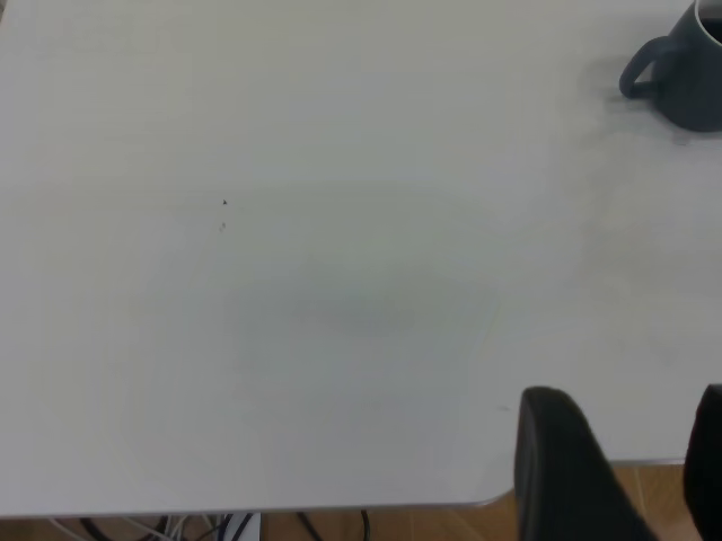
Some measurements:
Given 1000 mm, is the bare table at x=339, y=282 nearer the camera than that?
Yes.

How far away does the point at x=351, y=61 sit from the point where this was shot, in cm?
About 60 cm.

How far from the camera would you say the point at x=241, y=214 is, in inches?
About 21 in.

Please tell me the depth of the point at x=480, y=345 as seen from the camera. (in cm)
About 49 cm.

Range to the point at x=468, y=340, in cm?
About 49 cm.

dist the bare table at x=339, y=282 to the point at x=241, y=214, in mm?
About 96 mm.

